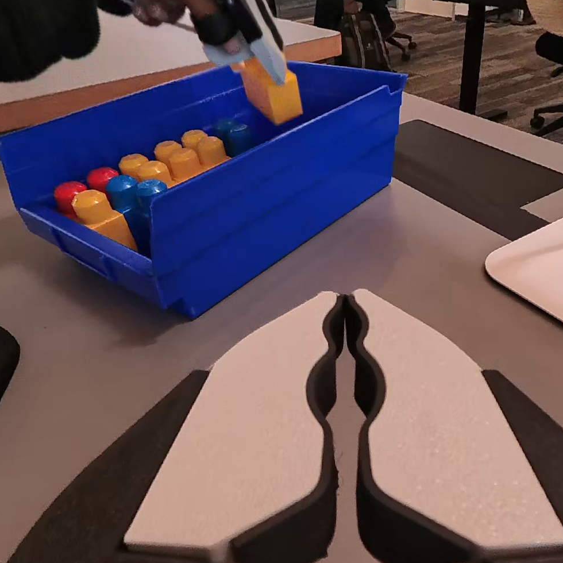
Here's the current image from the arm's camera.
less depth (the spot at (x=236, y=139) vs the blue bin at (x=273, y=205)):
blue bin at (x=273, y=205)
the grey table at (x=392, y=247) depth value (inches):
15.4
true distance the blue bin at (x=273, y=205) to the grey table at (x=392, y=247) (inches):
4.3
